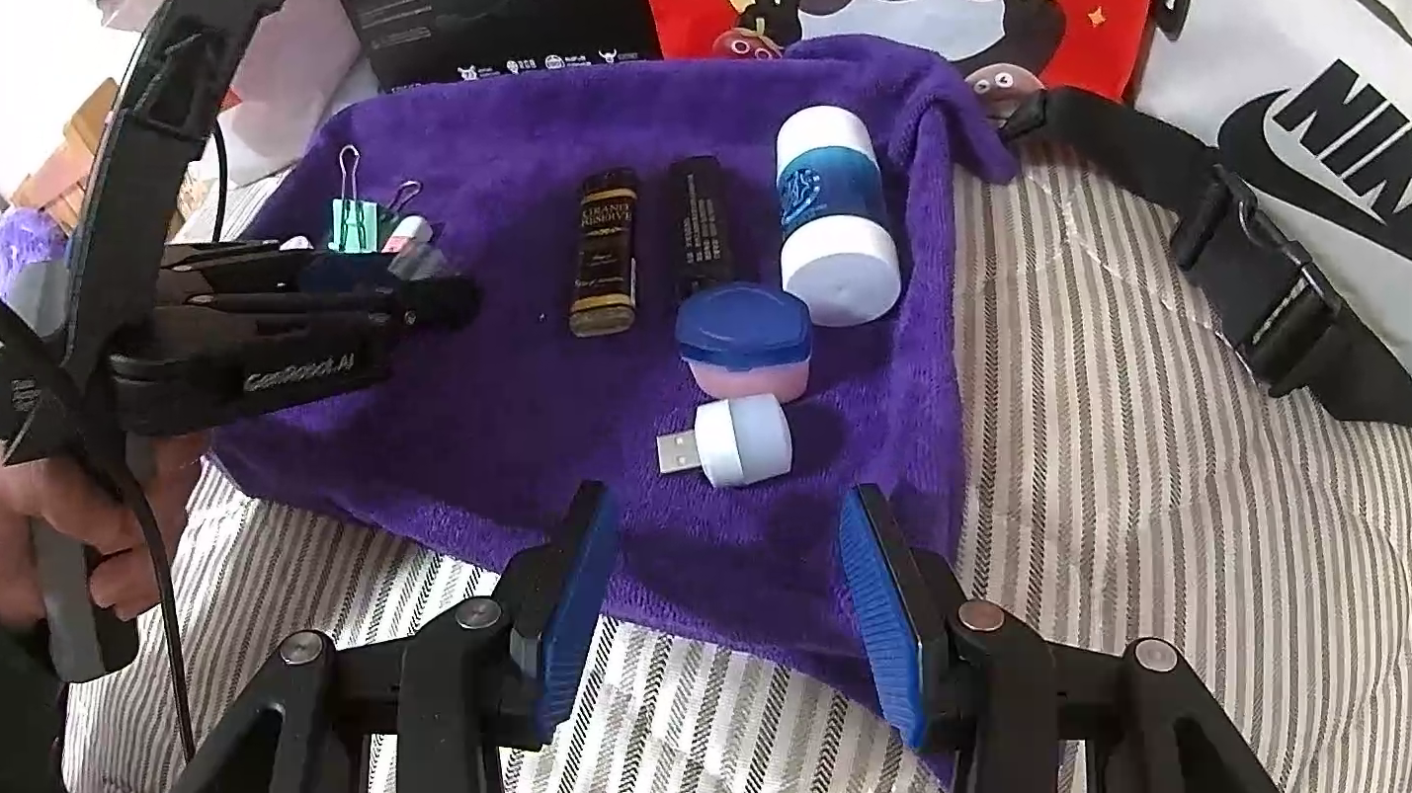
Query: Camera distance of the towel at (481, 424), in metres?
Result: 0.191 m
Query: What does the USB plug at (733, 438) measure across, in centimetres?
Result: 2.3 cm
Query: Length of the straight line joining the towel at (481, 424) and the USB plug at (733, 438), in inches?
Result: 3.7 in
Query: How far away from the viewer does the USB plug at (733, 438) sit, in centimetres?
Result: 15.2 cm
